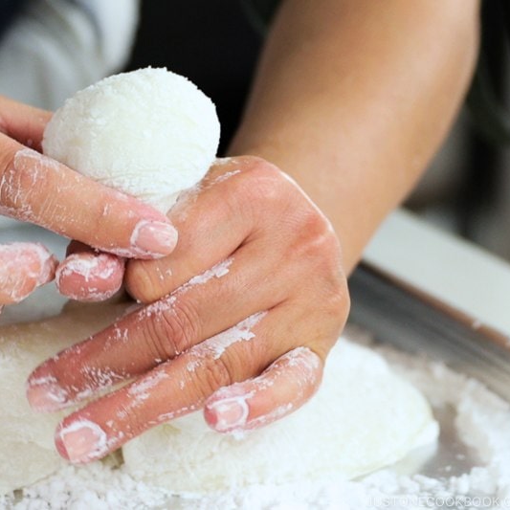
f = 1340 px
**Tell me the distance from the viewpoint to the white mochi ball at pixel (138, 135). In millimetres, please.**
440

**30 millimetres wide hole, the white mochi ball at pixel (138, 135) pass or not**
no

